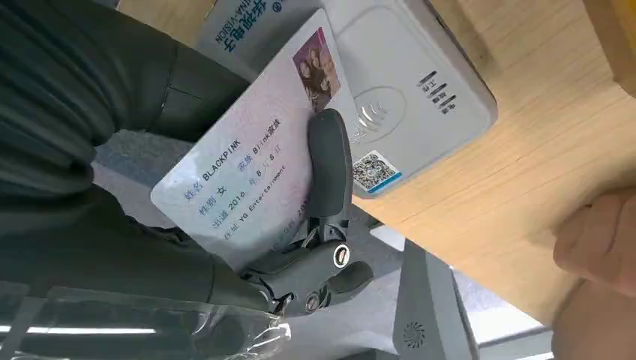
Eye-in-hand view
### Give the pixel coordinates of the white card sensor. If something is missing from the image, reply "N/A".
(420, 90)

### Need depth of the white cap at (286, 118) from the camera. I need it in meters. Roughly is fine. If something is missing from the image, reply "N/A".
N/A

